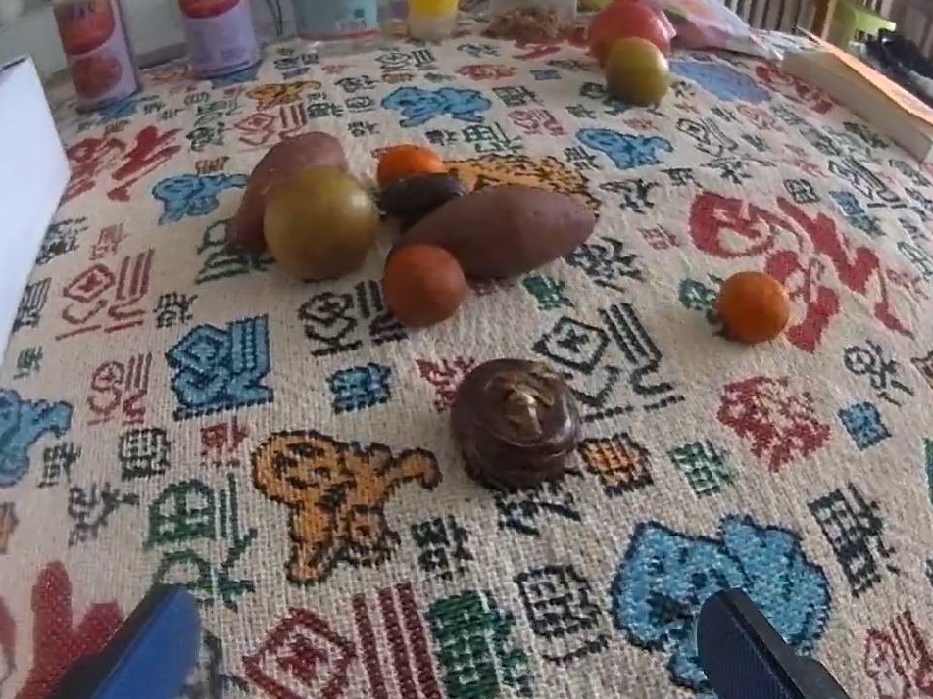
Operator: Which side of the brown fruit seen at x=296, y=153 needs a block so the tangerine seen at x=754, y=302 can't slide sideways into it, right or left, from the camera's view?
Robot: right
Operator: If the round olive-green fruit seen at x=318, y=223 and the tangerine seen at x=754, y=302 are sorted by x with reverse=True, which ends up last, the tangerine seen at x=754, y=302 or the round olive-green fruit seen at x=318, y=223?
Robot: the round olive-green fruit
